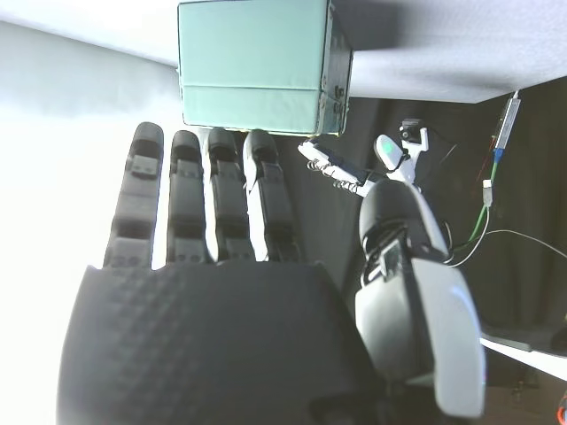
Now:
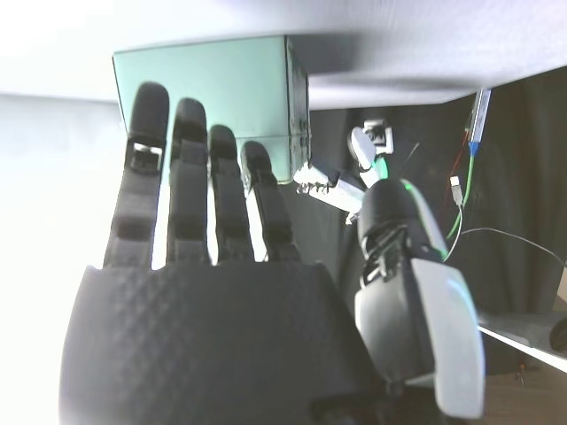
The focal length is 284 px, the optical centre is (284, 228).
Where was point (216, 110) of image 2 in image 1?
[268, 61]
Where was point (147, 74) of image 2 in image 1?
[212, 23]
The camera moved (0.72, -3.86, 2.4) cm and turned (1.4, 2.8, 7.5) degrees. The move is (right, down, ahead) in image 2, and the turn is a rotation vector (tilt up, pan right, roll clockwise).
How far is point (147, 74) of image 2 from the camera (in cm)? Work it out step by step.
In image 1: (212, 23)
Lens distortion: too large to triangulate
Depth ≈ 18.6 cm
